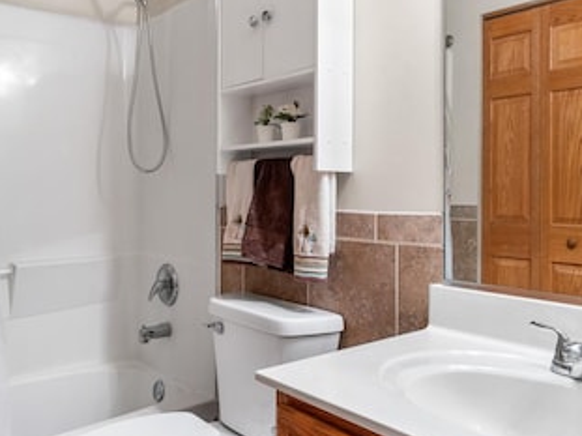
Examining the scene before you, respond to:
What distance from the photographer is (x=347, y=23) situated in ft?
4.81

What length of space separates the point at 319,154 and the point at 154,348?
4.38ft

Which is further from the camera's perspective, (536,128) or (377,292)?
(377,292)

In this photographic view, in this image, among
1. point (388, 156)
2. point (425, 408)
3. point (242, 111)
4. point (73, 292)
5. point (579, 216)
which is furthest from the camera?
point (73, 292)

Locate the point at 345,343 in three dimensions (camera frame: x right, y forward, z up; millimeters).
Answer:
(147, 1513, -350)

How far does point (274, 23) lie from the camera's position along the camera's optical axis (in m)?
1.56

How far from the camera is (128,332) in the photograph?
2.42 metres

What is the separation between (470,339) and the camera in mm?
1220

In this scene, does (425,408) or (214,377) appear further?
(214,377)

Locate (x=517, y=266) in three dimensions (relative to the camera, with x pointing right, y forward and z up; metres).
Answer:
(0.49, 1.20, -0.10)

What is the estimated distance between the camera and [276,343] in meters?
1.47

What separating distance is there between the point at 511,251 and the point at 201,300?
3.97 ft

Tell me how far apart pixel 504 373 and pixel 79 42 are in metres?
2.12

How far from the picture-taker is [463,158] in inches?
50.0

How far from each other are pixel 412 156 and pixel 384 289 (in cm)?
35

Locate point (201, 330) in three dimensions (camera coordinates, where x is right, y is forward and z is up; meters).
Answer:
(-0.35, 2.03, -0.43)

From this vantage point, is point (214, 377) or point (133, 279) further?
point (133, 279)

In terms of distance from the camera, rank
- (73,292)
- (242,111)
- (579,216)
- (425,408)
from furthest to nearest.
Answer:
(73,292) > (242,111) > (579,216) > (425,408)

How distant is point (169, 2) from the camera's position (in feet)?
7.36

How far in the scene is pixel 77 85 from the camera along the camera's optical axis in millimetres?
2276

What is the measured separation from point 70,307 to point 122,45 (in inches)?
47.5

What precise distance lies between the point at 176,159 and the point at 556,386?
1.62m

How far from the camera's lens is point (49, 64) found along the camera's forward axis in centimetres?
220
